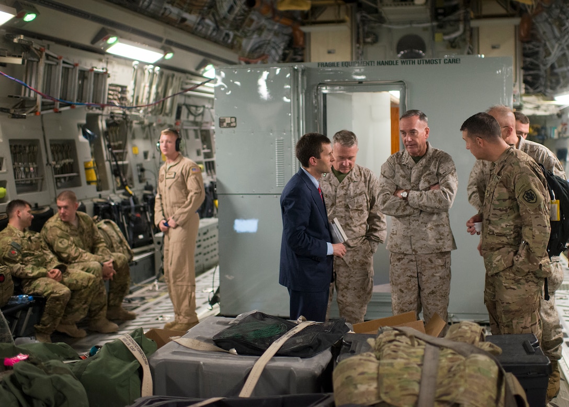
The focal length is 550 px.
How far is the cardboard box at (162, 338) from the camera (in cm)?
291.0
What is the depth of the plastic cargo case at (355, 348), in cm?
240.0
